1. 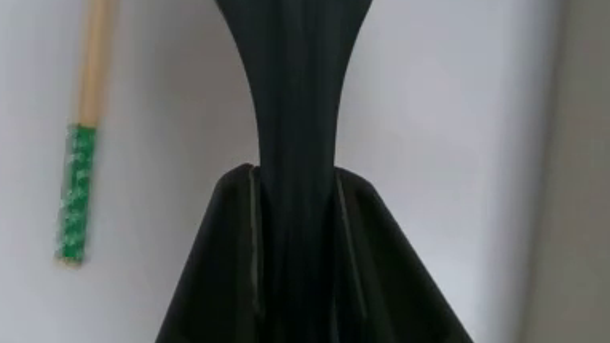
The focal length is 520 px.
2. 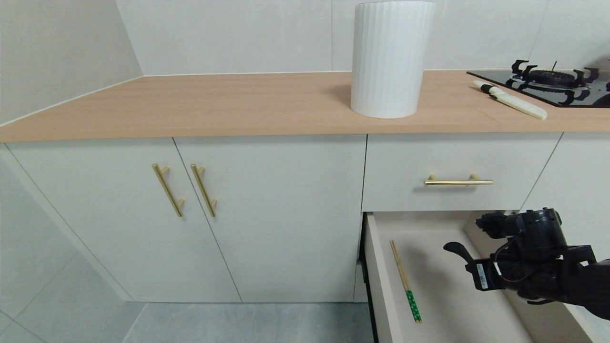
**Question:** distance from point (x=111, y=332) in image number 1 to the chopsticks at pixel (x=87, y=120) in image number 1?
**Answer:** The distance from point (x=111, y=332) in image number 1 to the chopsticks at pixel (x=87, y=120) in image number 1 is 117 millimeters.

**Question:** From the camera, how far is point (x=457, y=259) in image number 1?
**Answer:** From the look of it, point (x=457, y=259) in image number 1 is 298 millimeters from the camera.

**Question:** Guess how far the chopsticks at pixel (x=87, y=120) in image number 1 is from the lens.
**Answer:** The chopsticks at pixel (x=87, y=120) in image number 1 is at a depth of 274 millimeters.

